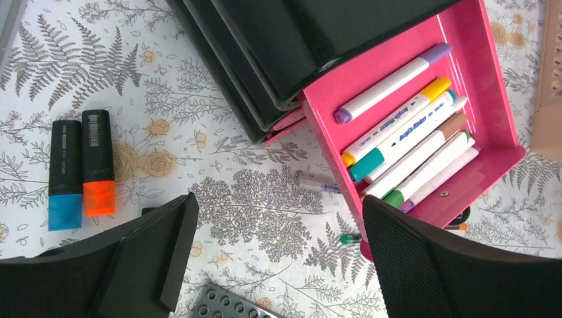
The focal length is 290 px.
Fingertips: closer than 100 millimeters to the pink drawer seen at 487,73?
No
